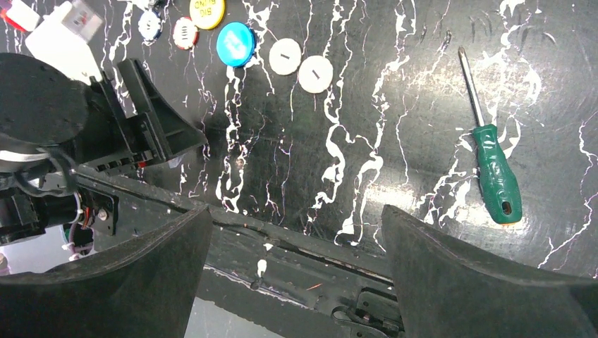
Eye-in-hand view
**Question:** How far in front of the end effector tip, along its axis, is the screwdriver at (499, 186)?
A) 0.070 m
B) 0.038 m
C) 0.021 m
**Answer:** A

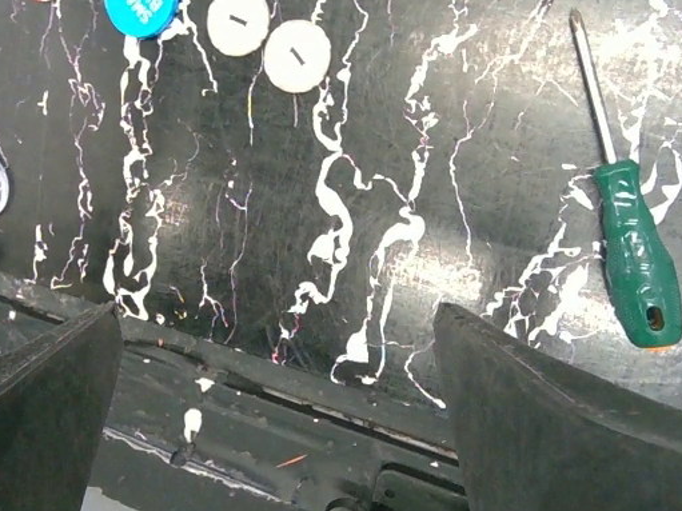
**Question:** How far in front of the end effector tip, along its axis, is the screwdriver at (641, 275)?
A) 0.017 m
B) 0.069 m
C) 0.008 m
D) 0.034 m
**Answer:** B

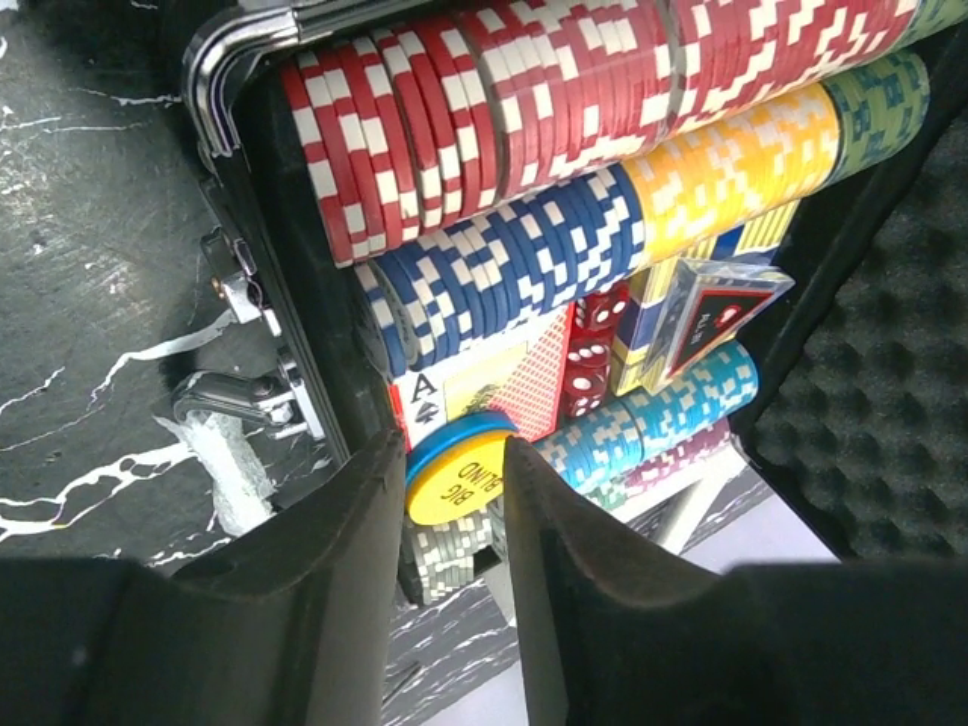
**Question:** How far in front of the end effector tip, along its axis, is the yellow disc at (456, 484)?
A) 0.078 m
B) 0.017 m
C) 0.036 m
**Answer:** C

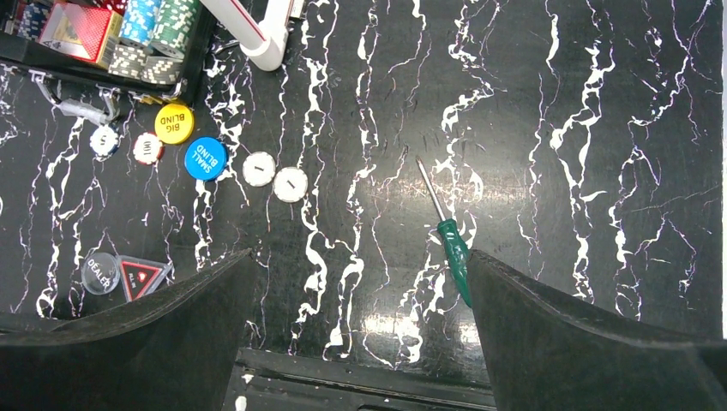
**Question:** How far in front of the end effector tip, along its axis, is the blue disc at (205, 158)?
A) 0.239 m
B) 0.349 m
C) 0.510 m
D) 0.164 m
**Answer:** A

